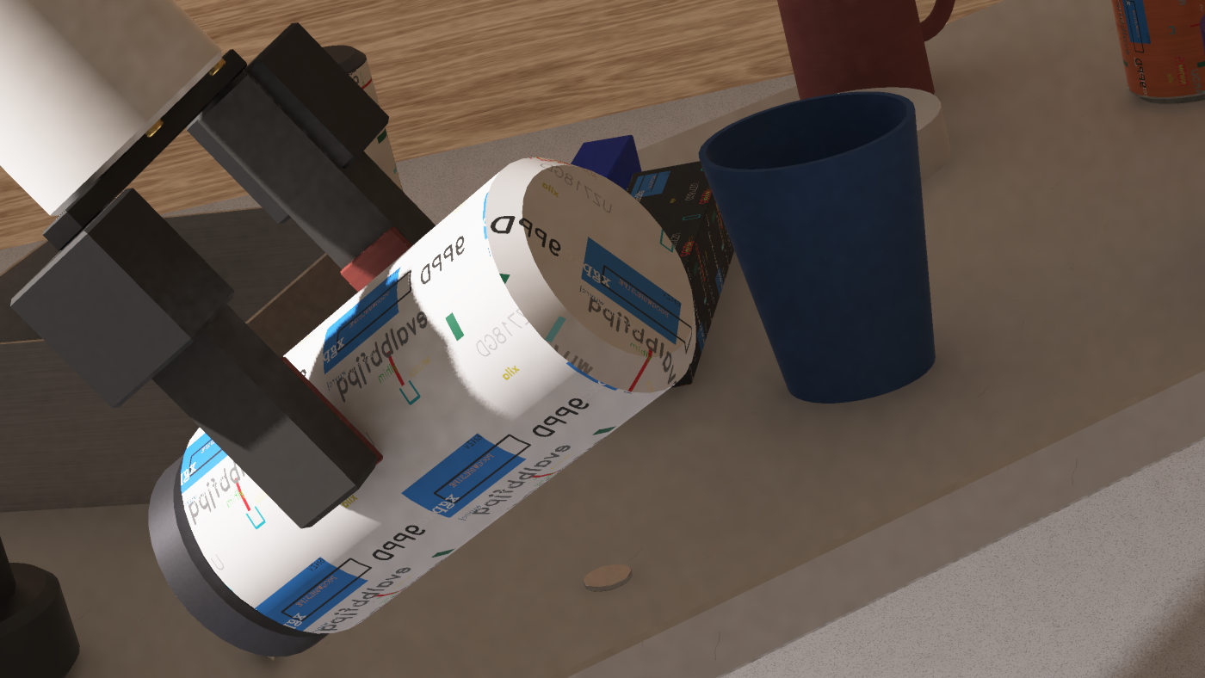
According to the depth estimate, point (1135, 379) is 1.29 m from the camera.
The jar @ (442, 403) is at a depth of 0.76 m.
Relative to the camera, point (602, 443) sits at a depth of 1.36 m.
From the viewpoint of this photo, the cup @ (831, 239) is 1.30 m away.
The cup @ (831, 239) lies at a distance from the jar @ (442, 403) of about 0.55 m.
